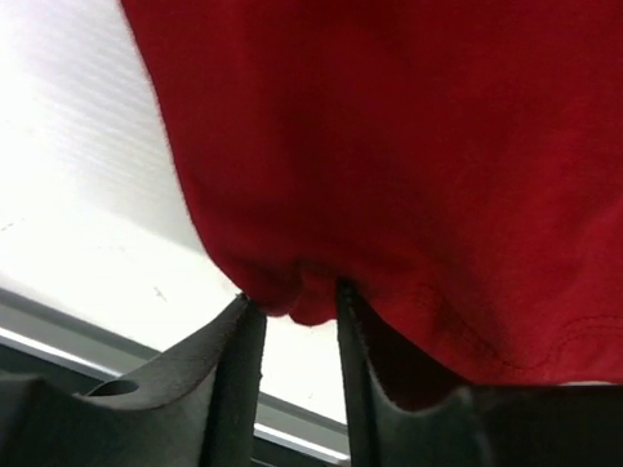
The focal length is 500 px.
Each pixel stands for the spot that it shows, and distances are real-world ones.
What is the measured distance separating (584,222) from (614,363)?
60 mm

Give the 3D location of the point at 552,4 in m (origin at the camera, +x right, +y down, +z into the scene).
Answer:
(0.040, -0.038, 0.081)

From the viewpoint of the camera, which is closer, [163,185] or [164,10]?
[164,10]

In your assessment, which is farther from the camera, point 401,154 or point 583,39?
point 401,154

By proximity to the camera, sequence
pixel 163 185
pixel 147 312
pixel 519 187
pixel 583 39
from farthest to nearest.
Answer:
1. pixel 147 312
2. pixel 163 185
3. pixel 519 187
4. pixel 583 39

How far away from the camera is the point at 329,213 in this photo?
0.402 feet

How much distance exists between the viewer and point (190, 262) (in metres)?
0.15

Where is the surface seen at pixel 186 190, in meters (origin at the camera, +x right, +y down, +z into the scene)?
(-0.031, -0.011, 0.126)

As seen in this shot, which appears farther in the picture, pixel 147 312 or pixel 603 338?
pixel 147 312

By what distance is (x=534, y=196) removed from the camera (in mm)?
106

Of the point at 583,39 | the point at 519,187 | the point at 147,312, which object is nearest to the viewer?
the point at 583,39

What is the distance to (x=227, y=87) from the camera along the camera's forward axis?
103mm

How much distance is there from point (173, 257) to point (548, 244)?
10.1 centimetres

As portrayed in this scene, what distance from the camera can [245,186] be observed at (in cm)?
12.0

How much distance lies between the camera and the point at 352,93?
9.9 centimetres

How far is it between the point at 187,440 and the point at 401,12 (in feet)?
0.24

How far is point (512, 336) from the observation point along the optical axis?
0.14m

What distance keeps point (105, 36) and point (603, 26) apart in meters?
0.09

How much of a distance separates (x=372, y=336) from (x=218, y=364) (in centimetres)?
3.2

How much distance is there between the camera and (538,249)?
0.378 feet

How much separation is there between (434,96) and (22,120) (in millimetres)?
95

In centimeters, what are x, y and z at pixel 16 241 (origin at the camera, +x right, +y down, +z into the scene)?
(-9.0, 0.3, 15.6)

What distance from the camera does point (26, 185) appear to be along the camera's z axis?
0.447 ft
